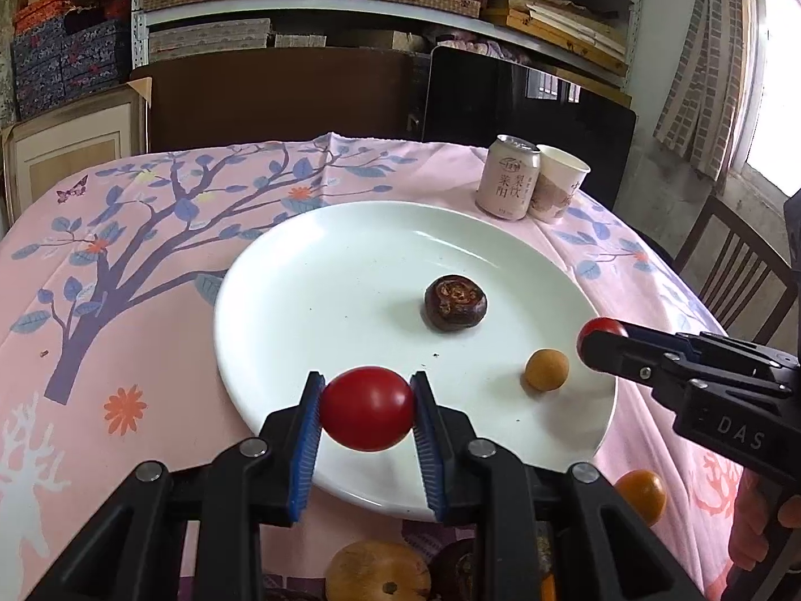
- Edge to edge, how wide is the dark brown fruit at (454, 301)?
A: 4 cm B: 3 cm C: 7 cm
- A: 4 cm
- What's the distance to the small yellow-orange fruit at (548, 365) from the camera position?
A: 18 cm B: 13 cm
- A: 18 cm
- Who is nearer to the camera, the dark brown fruit at (454, 301) or the red tomato at (369, 403)?
A: the dark brown fruit B: the red tomato
- B: the red tomato
- How far is the white plate at (325, 293) away from the dark brown fruit at (454, 301)?
A: 14 cm B: 9 cm
- B: 9 cm
- What's the camera's distance to the white plate?
A: 16 cm B: 24 cm
- B: 24 cm
